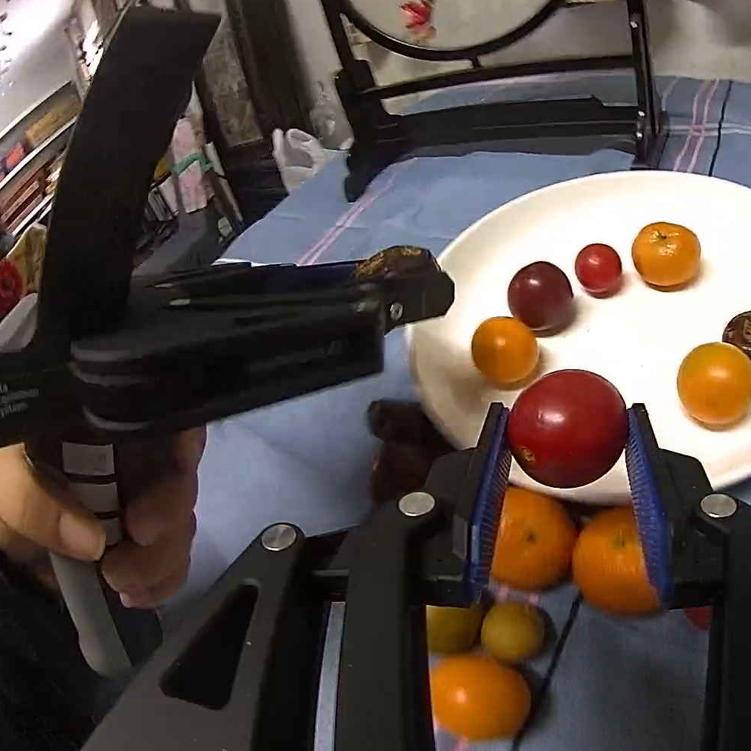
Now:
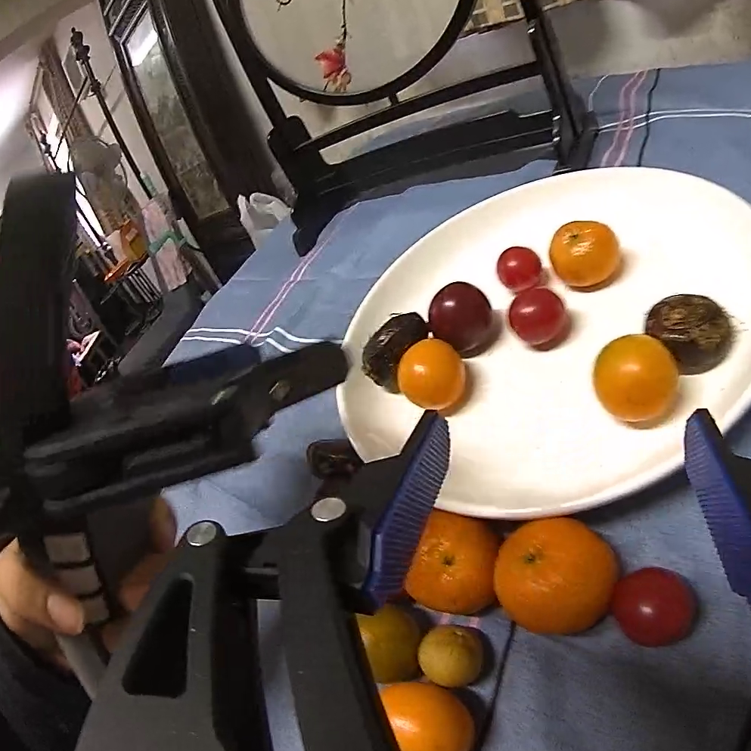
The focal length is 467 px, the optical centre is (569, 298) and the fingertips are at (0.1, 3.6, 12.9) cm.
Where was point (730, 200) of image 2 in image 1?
out of view
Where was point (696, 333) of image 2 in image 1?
out of view
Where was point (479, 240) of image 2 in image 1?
[557, 220]
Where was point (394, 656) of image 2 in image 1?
[454, 627]
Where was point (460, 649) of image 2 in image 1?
[526, 625]
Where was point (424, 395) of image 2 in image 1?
[501, 369]
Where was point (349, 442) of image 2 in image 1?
[419, 407]
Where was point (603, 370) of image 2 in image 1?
[691, 371]
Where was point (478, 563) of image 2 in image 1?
[559, 542]
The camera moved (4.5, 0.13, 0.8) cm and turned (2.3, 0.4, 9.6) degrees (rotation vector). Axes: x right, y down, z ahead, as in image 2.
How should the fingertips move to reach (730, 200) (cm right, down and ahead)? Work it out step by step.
Same point in image 1: out of view, so can't triangulate
Estimated depth ≈ 26.3 cm
Right of the camera ≈ 9.6 cm
Down from the camera ≈ -5.9 cm
From the fingertips = (right, down, depth) − fingertips = (9.6, -5.9, 26.3) − (0.1, 3.6, 12.9) = (9.5, -9.5, 13.4) cm
Is that point where the fingertips would close? no
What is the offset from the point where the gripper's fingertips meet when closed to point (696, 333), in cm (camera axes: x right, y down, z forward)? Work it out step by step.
Same point in image 1: out of view, so can't triangulate
Estimated depth ≈ 20.4 cm
Right of the camera ≈ 5.7 cm
Down from the camera ≈ 1.5 cm
From the fingertips = (right, down, depth) − fingertips = (5.7, 1.5, 20.4) − (0.1, 3.6, 12.9) = (5.6, -2.1, 7.5) cm
Is that point where the fingertips would close? no
